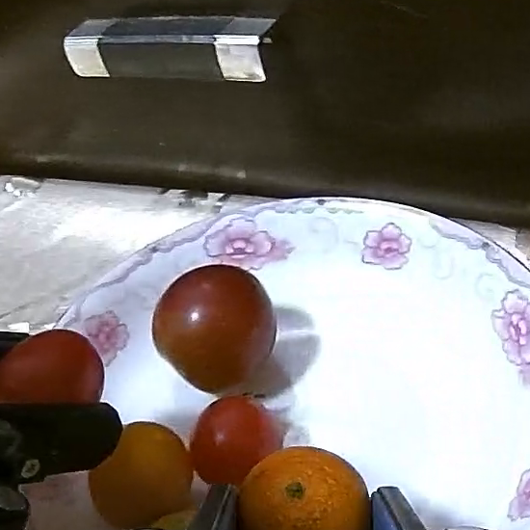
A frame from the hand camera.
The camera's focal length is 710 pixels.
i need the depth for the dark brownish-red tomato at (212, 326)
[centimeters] 22.6 cm
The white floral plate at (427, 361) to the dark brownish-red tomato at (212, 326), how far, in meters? 0.074 m
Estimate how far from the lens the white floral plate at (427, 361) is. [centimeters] 24.2 cm
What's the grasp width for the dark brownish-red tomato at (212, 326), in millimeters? 40 mm
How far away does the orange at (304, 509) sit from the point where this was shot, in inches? 5.2 in
